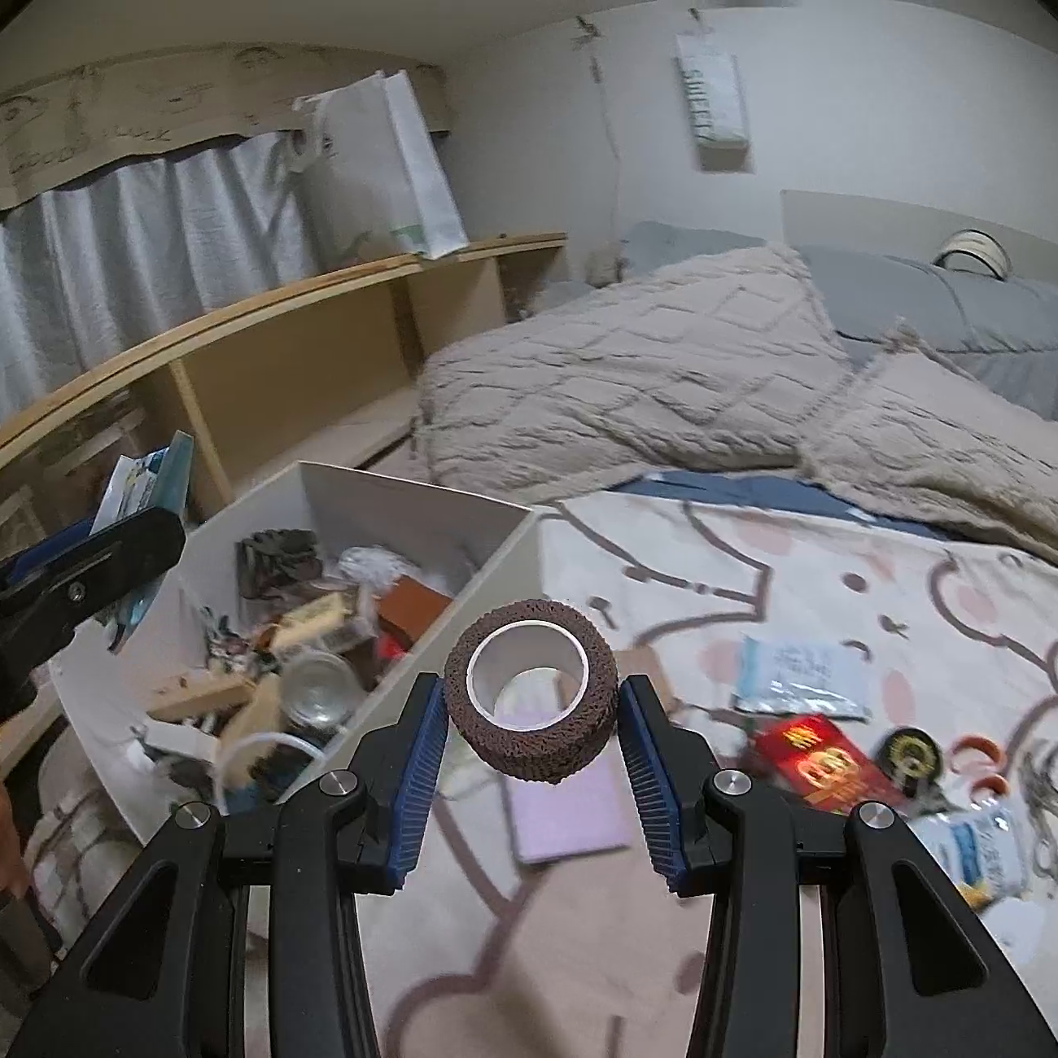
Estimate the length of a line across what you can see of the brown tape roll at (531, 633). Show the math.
True size: about 4.0 cm
Edges: (467, 741), (602, 637)
Size in pixels = sqrt((602 - 467)^2 + (741 - 637)^2) = 170 px
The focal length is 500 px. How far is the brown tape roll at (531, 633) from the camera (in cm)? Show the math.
Depth = focal length * true size / size in pixels = 500 * 4.0 / 170 = 11.8 cm
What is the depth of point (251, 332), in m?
0.744
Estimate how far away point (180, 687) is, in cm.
29.1
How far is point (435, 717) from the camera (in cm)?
10.6
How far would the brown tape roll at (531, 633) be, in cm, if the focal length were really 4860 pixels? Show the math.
Depth = focal length * true size / size in pixels = 4860 * 4.0 / 170 = 114.4 cm
